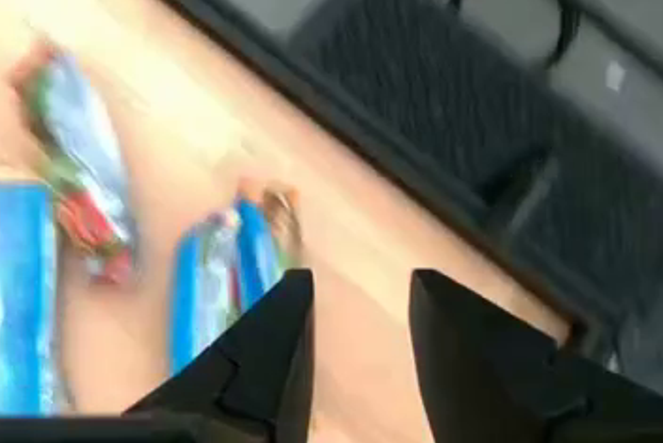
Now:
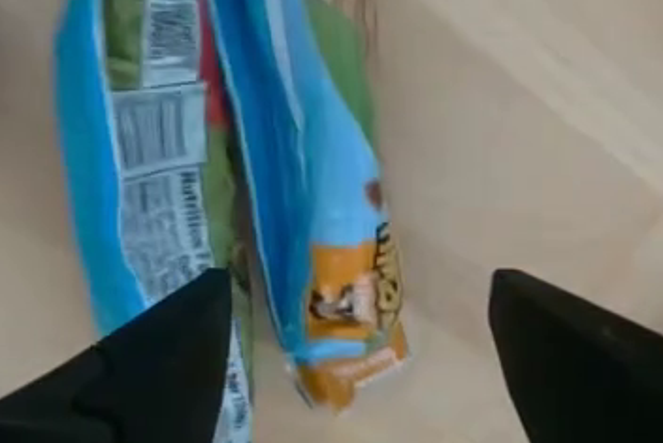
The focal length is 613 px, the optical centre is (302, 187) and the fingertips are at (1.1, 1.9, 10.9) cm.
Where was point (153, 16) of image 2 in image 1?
[217, 243]
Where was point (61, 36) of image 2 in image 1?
[182, 250]
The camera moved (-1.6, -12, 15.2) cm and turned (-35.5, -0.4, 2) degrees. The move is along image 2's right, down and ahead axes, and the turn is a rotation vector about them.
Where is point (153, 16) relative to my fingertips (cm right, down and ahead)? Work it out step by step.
In image 1: (217, 243)
Lens distortion: small
With the camera's turn undone = (217, 243) rotated by (35.5, 0.4, -2) degrees = (204, -167)
Disparity in y = -167 - 16 = -183 px
Pixels from centre = -167 - 187 = -354 px
Depth = (focal length · move down - pixels from centre · move ahead) / disparity = (613 · (-12) - (-354) · 15.2) / (-183) = (-7356 - (-5380.8)) / (-183) = -1975.2 / (-183) = 10.8 cm
Right of the camera = (x - centre x) · depth / focal length = (153 - 302) · 10.8 / 613 = -2.6 cm
Down from the camera = (y - centre y) · depth / focal length = (16 - 187) · 10.8 / 613 = -3.0 cm
From the fingertips = (right, down, depth) - fingertips = (-2.6, -3.0, 10.8) - (1.1, 1.9, 10.9) = (-3.7, -4.9, -0.1) cm
Between the fingers? no
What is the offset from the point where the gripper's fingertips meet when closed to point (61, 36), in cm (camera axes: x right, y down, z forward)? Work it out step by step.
In image 1: (182, 250)
Lens distortion: small
With the camera's turn undone = (182, 250) rotated by (35.5, 0.4, -2) degrees = (165, -156)
Disparity in y = -156 - 36 = -192 px
Pixels from centre = -156 - 187 = -343 px
Depth = (focal length · move down - pixels from centre · move ahead) / disparity = (613 · (-12) - (-343) · 15.2) / (-192) = (-7356 - (-5213.6)) / (-192) = -2142.4 / (-192) = 11.2 cm
Right of the camera = (x - centre x) · depth / focal length = (61 - 302) · 11.2 / 613 = -4.4 cm
Down from the camera = (y - centre y) · depth / focal length = (36 - 187) · 11.2 / 613 = -2.8 cm
From the fingertips = (right, down, depth) - fingertips = (-4.4, -2.8, 11.2) - (1.1, 1.9, 10.9) = (-5.5, -4.7, 0.3) cm
Between the fingers? no
